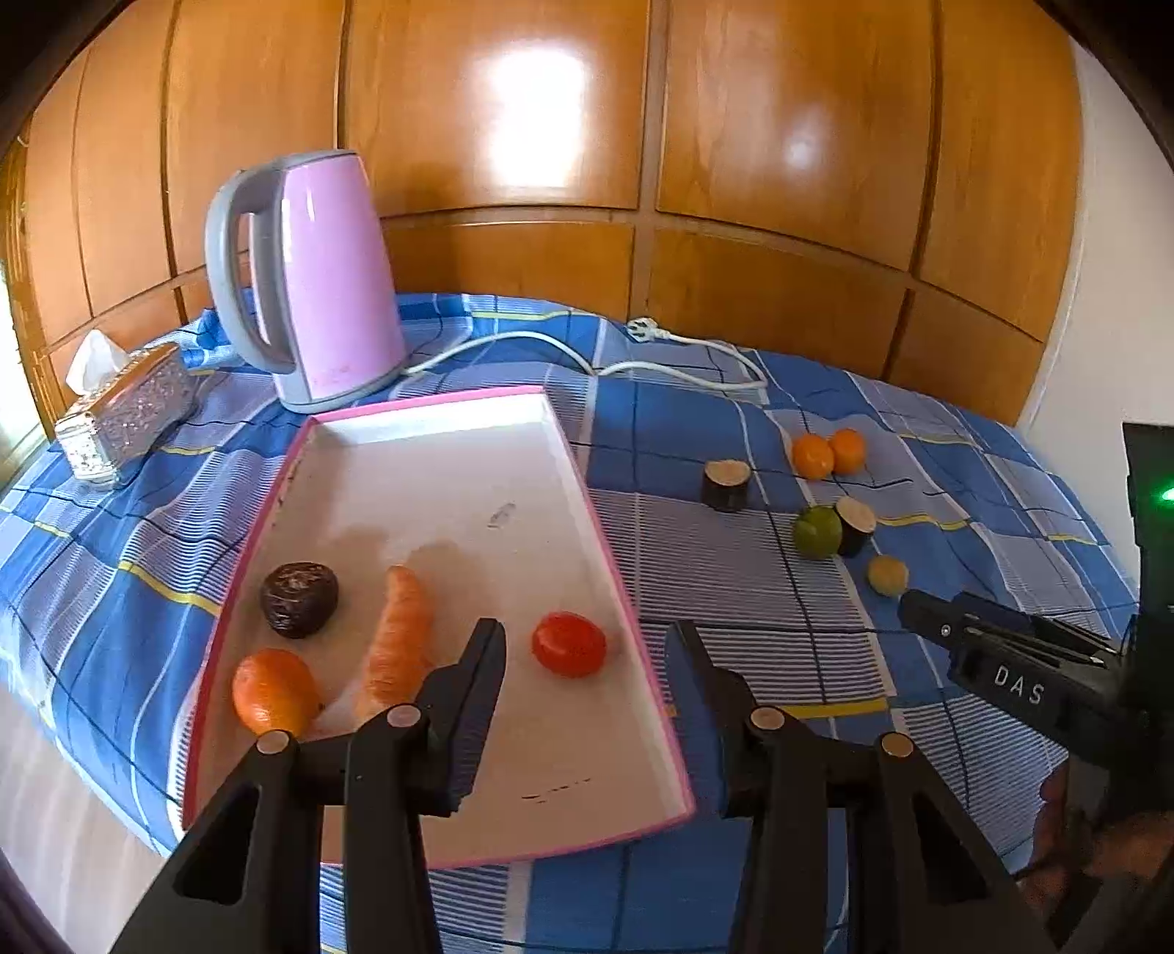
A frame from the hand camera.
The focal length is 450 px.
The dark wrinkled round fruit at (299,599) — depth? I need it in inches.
The dark wrinkled round fruit at (299,599) sits about 7.1 inches away.
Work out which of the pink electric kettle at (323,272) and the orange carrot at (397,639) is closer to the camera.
the orange carrot
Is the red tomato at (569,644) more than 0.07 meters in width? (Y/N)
N
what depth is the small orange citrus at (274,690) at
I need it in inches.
It's 5.2 inches away.
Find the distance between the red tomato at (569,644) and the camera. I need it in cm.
About 17.3 centimeters.
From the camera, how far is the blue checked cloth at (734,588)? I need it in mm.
That's 234 millimeters.
